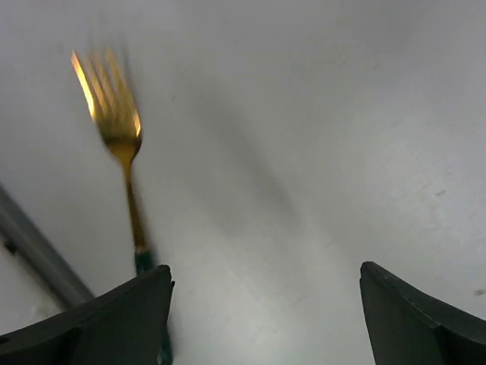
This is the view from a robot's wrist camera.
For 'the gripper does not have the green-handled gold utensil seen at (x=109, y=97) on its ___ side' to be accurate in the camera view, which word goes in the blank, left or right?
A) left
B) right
B)
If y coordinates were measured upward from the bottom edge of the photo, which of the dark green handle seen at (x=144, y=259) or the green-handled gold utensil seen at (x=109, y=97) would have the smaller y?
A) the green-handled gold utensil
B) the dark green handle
B)
